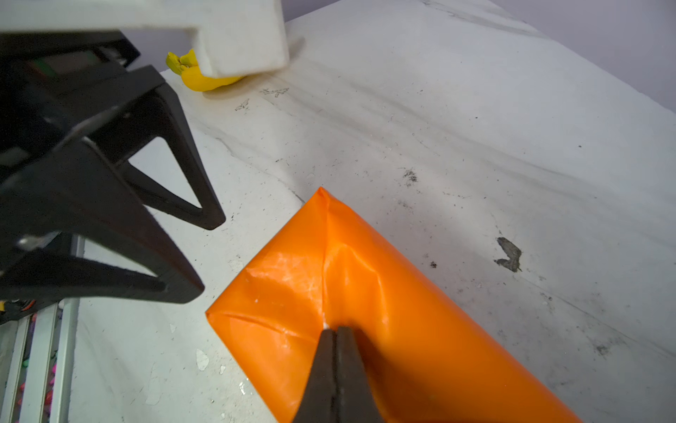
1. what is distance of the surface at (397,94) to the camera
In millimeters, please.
346
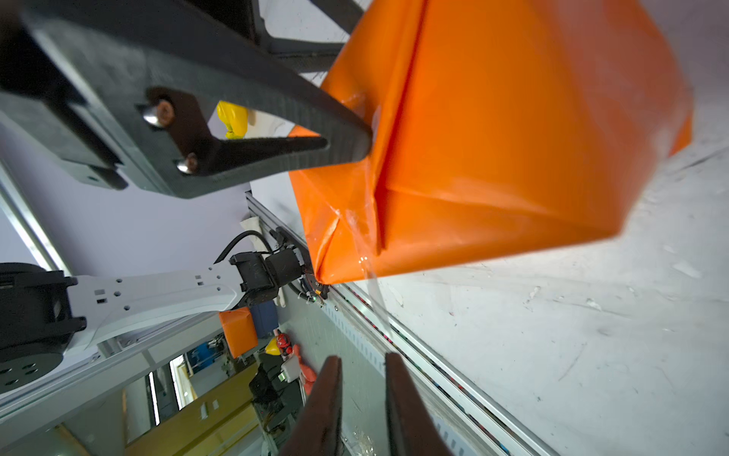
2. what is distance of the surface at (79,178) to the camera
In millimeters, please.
90
